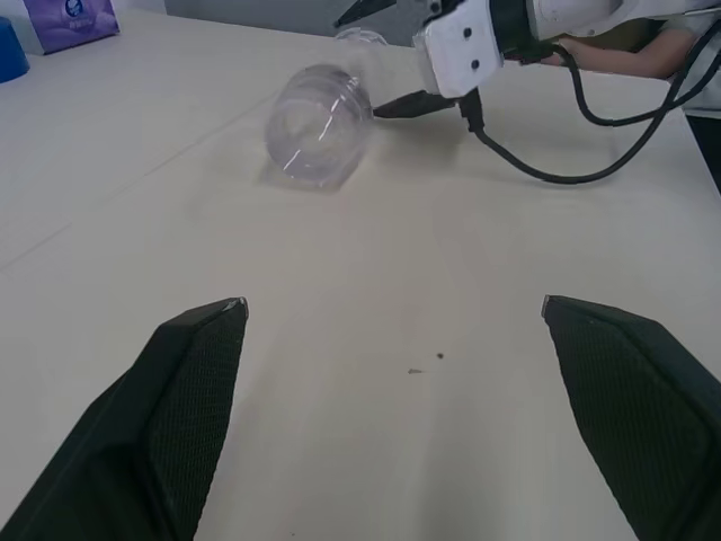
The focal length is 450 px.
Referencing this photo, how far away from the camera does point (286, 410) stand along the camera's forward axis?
0.597ft

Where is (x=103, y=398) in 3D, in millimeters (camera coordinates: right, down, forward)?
(-37, 18, 64)

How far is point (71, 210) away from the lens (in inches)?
11.35

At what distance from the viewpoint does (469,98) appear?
306 millimetres

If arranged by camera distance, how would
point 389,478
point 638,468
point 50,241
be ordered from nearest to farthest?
1. point 638,468
2. point 389,478
3. point 50,241

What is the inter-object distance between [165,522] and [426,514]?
11.5cm

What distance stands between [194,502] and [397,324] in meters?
0.157

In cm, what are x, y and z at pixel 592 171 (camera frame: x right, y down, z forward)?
(17.8, -7.8, 34.1)

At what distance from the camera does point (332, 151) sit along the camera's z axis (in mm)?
313

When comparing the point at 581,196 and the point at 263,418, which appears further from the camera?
the point at 581,196

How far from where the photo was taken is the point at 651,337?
7.2 cm

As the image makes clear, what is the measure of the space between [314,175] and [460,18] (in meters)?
0.135

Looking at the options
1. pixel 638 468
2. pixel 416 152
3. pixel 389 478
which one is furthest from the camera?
pixel 416 152

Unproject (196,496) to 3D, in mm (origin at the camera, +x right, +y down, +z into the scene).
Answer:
(-27, 37, 72)

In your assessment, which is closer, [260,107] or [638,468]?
[638,468]

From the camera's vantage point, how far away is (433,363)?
203mm

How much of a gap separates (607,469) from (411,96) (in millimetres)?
345

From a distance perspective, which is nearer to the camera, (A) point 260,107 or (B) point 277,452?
(B) point 277,452

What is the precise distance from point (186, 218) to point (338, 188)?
4.12 inches

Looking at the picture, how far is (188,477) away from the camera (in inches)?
2.71

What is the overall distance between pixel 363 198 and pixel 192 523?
0.844 ft

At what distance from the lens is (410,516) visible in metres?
0.153

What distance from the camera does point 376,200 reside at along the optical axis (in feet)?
1.014
